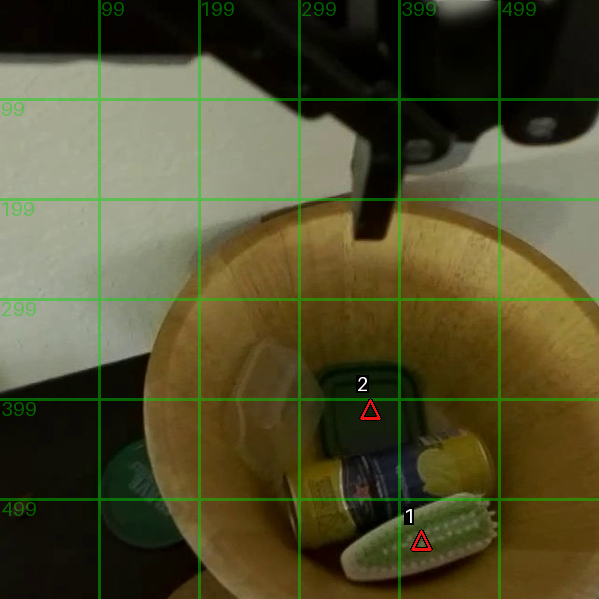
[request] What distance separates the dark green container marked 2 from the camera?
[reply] Around 55.5 centimeters.
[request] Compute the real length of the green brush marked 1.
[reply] That's around 10.7 centimeters.
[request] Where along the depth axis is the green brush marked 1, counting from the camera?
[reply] 44.1 centimeters, roughly.
